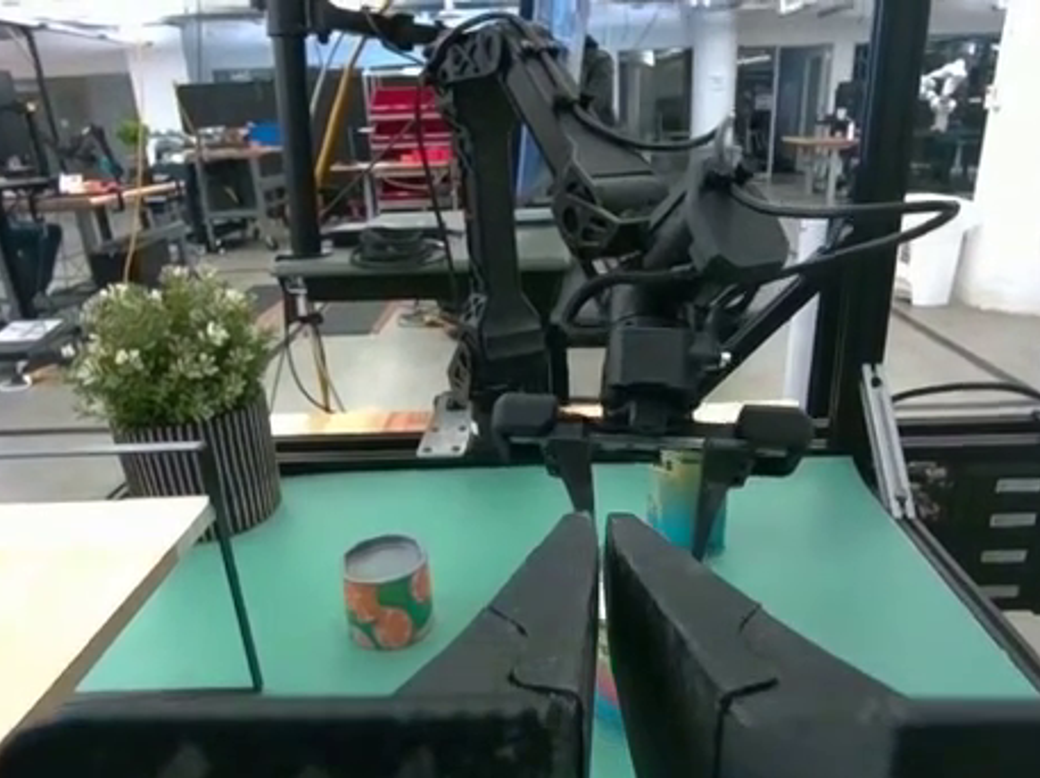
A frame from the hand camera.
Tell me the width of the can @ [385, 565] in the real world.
About 5.8 cm.
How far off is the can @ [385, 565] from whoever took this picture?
About 51.9 cm.
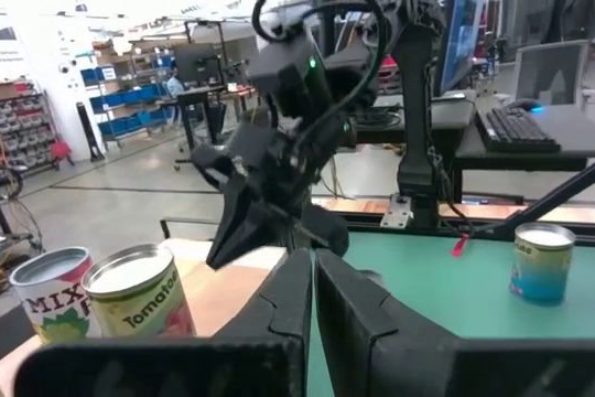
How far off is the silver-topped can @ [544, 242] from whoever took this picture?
About 48.5 cm.
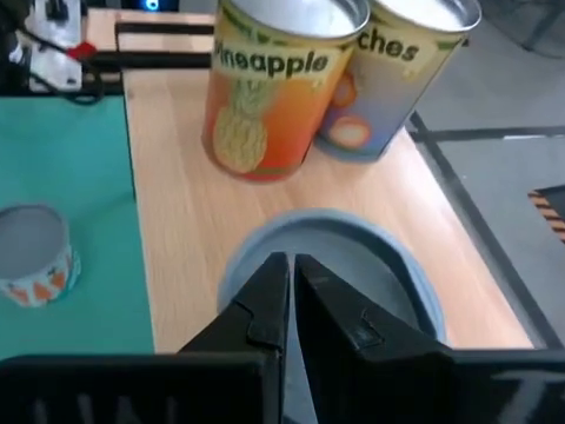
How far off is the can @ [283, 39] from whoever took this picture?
About 15.3 cm.
